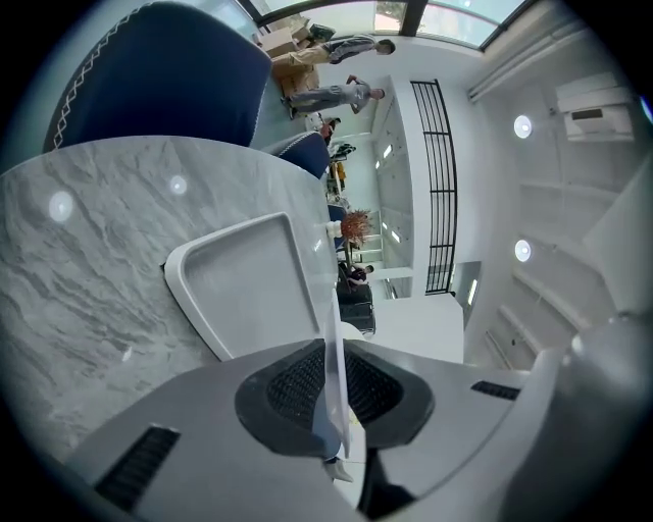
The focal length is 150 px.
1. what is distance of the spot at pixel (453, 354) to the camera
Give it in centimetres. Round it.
Depth: 236 centimetres.
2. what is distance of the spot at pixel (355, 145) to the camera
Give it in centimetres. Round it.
Depth: 477 centimetres.
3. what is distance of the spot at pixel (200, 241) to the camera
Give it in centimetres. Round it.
Depth: 12 centimetres.
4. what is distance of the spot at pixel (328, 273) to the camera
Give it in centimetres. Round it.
Depth: 73 centimetres.
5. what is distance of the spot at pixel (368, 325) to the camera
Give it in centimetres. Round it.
Depth: 300 centimetres.
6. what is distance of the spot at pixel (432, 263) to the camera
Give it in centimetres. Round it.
Depth: 373 centimetres.
